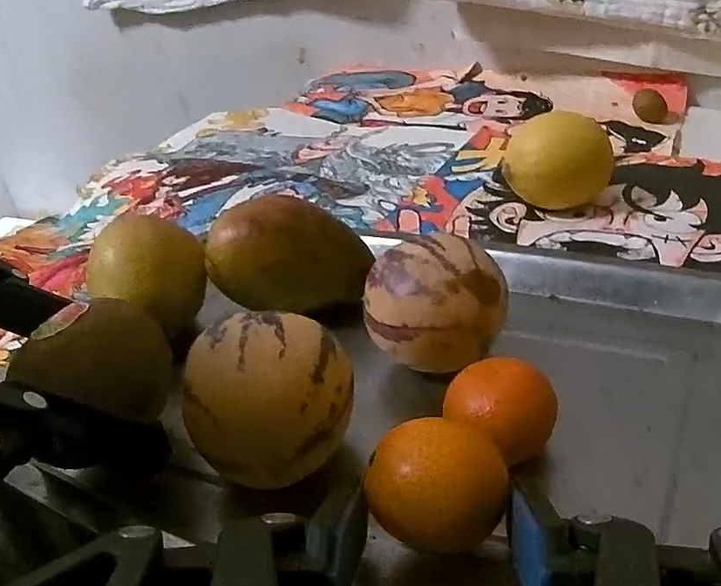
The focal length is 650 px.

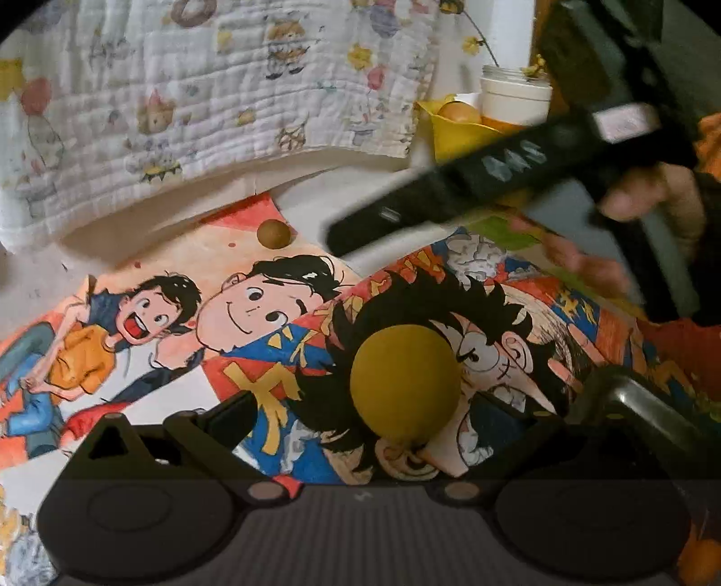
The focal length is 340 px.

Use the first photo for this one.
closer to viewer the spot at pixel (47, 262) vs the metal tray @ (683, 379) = metal tray @ (683, 379)
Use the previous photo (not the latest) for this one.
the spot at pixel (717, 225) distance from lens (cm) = 31.4
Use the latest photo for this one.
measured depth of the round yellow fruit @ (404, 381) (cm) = 15.2
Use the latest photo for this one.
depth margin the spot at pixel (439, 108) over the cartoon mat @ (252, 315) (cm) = 10.2
